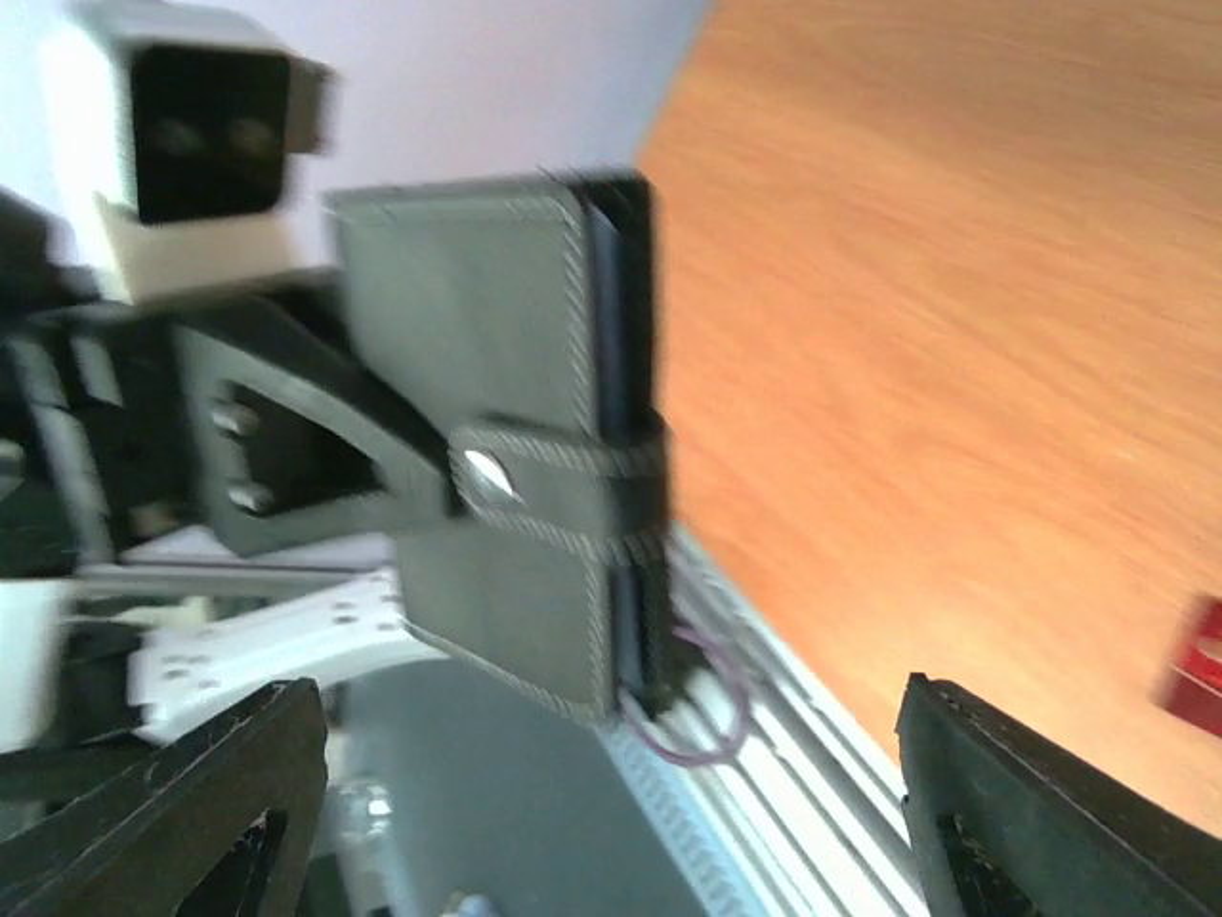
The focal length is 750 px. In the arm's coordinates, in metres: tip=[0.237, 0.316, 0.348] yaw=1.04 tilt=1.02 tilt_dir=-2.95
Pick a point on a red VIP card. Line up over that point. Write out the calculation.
Red VIP card: at (1194, 696)
Where the gripper would land: (1191, 664)
Gap right in the image ≈ 0.000 m
Gap up in the image ≈ -0.013 m
Image right, in the arm's axes = (cos(yaw), sin(yaw)) = (cos(1.04), sin(1.04)) = (0.506, 0.862)
Image up, in the arm's axes = (-sin(yaw), cos(yaw)) = (-0.862, 0.506)
Move = gap right · image right + gap up · image up = 0.000 · (0.506, 0.862) + (-0.013) · (-0.862, 0.506) = (0.011, -0.007) m
Target = tip + move = (0.237, 0.316) + (0.011, -0.007) = (0.248, 0.309) m
Distance to move = √(0.011² + (-0.007)²) = 0.013 m
Lined up already (within 0.02 m)? 0.013 < 0.02, so yes
